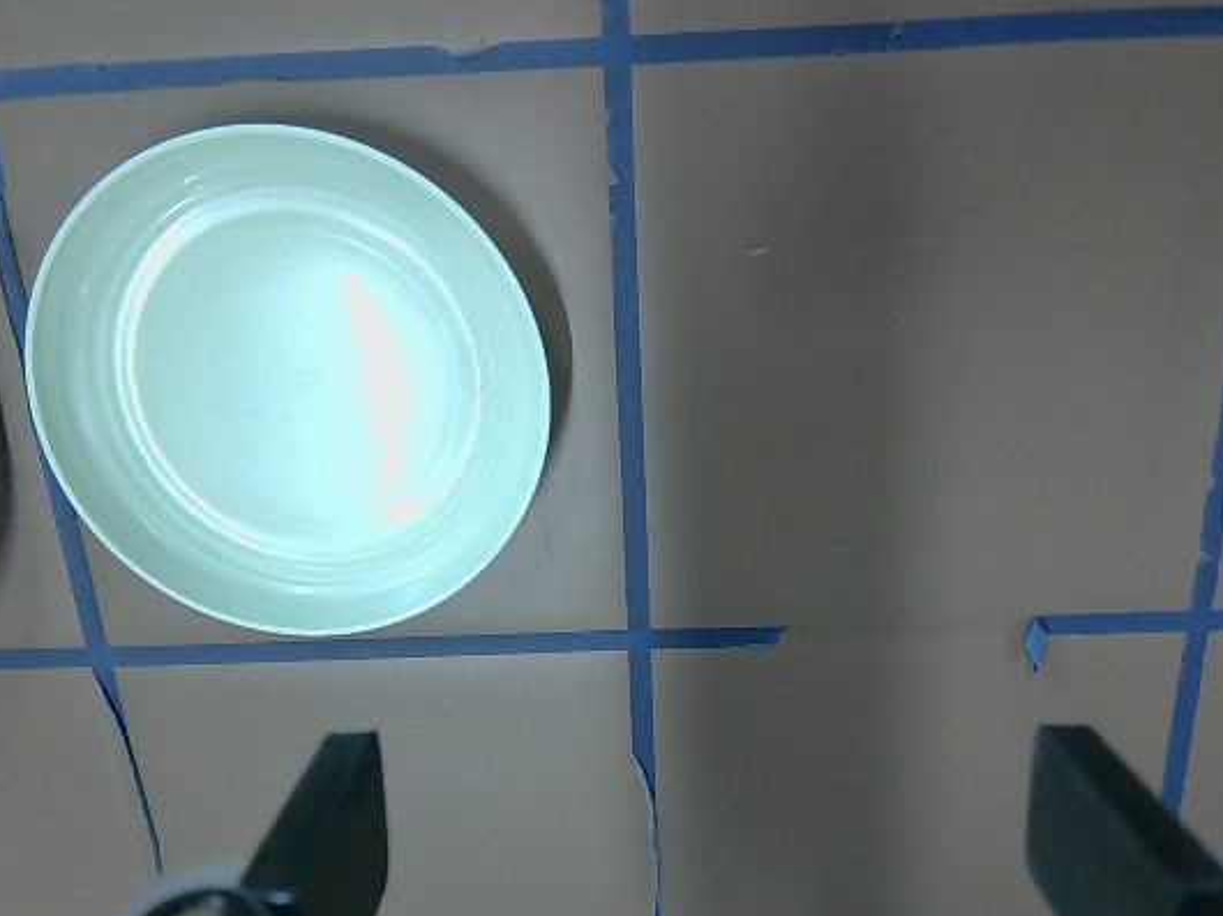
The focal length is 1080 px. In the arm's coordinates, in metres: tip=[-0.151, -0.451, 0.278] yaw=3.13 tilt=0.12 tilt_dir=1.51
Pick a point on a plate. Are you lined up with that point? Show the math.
Plate: pixel (289, 370)
Spot straight below the gripper: (675, 361)
Error right in the image ≈ -0.151 m
Error up in the image ≈ 0.000 m
Image right, in the arm's axes = (cos(yaw), sin(yaw)) = (cos(3.13), sin(3.13)) = (-1.000, 0.012)
Image up, in the arm's axes = (-sin(yaw), cos(yaw)) = (-0.012, -1.000)
Move = error right * image right + error up * image up = -0.151 * (-1.000, 0.012) + 0.000 * (-0.012, -1.000) = (0.151, -0.002) m
New position = tip + move = (-0.151, -0.451) + (0.151, -0.002) = (0.000, -0.453) m
Length of the move = sqrt(0.151^2 + (-0.002)^2) = 0.151 m
Lined up (within 0.02 m)? 0.151 >= 0.02, so no
